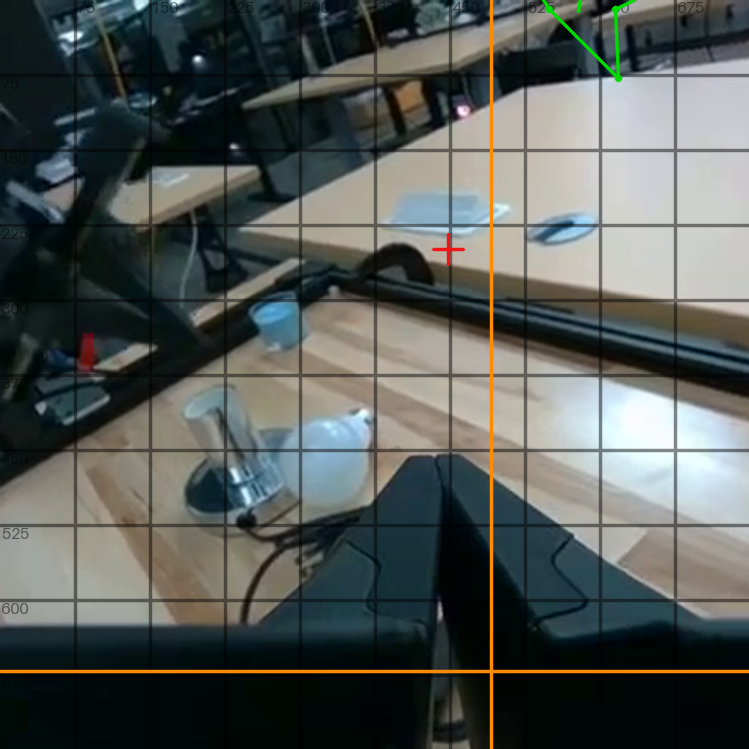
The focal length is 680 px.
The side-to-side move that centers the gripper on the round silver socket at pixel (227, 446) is twelve centimetres left.
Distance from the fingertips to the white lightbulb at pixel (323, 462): thirty-three centimetres.
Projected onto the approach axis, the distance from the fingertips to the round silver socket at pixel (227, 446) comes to thirty-one centimetres.
